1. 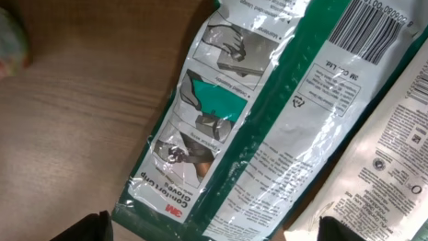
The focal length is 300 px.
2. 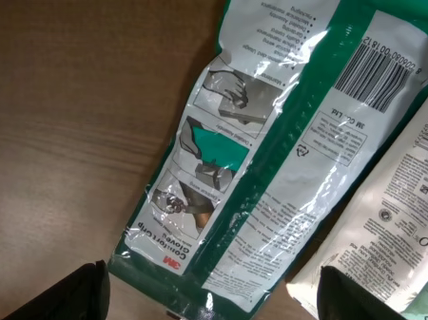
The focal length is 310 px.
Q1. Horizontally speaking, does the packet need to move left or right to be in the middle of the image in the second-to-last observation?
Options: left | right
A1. left

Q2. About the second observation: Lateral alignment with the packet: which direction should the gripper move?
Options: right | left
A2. right

